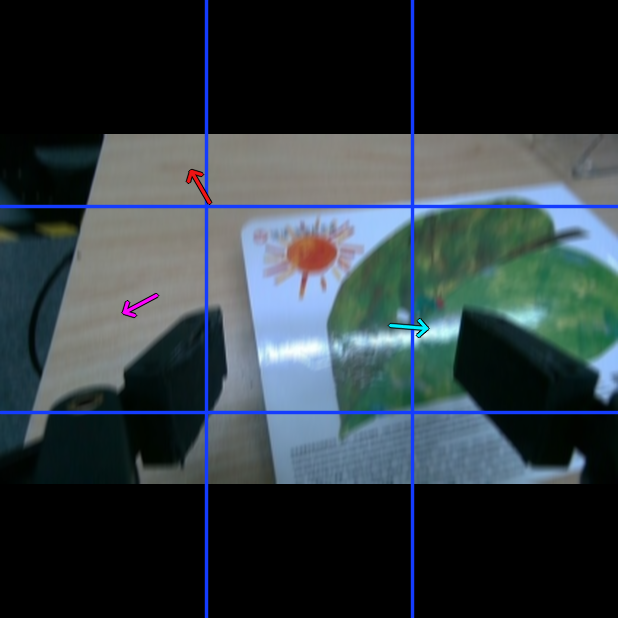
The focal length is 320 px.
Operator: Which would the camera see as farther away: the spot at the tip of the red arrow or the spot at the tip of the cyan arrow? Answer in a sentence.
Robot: Between the spot at the tip of the red arrow and the spot at the tip of the cyan arrow, the more distant from the lens is the spot at the tip of the red arrow.
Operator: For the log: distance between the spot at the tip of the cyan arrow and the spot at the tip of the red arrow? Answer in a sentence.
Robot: Taking depth into account, the spot at the tip of the cyan arrow and the spot at the tip of the red arrow are 0.164 m apart.
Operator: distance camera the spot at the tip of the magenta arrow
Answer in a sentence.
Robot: The spot at the tip of the magenta arrow is at a depth of 0.137 m.
